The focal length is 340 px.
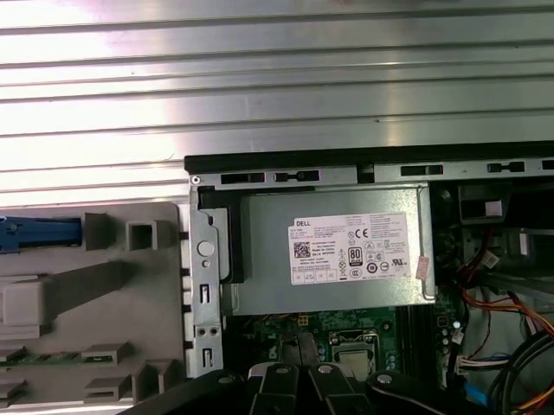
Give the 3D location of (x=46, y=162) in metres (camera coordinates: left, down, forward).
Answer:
(0.256, -0.054, 0.375)

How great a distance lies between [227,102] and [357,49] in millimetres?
159

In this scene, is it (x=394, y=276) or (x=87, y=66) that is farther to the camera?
(x=87, y=66)

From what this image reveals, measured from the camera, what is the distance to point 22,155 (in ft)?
1.23

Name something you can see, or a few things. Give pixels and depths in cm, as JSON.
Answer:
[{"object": "disk", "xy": [39, 233], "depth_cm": 27.4}, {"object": "fixture", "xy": [86, 285], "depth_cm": 29.7}, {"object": "power supply", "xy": [346, 250], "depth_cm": 21.9}]

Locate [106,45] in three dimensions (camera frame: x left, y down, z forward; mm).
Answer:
(191, -187, 380)

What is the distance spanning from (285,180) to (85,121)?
0.942ft

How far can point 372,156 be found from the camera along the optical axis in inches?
8.26

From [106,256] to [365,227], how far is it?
0.934 ft

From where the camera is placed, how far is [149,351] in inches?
14.33

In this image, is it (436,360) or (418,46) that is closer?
(436,360)

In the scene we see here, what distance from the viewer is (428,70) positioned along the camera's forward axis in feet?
1.27

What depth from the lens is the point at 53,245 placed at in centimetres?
29.8

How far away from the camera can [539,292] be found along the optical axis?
268 mm

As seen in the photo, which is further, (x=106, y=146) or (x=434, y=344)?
(x=106, y=146)

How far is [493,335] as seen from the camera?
359 mm

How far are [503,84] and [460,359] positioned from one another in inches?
12.10

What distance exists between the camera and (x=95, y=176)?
14.79 inches
